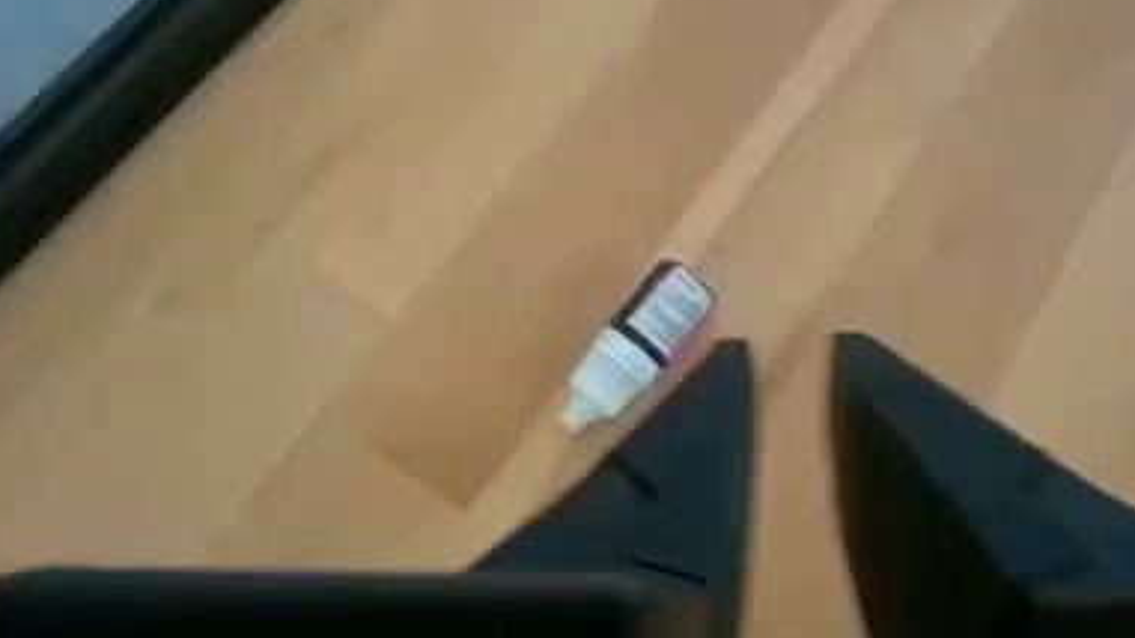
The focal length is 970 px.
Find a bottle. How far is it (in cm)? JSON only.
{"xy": [665, 308], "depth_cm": 26.0}
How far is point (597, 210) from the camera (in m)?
0.28
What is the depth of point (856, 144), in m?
0.29
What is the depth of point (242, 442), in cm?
25.3
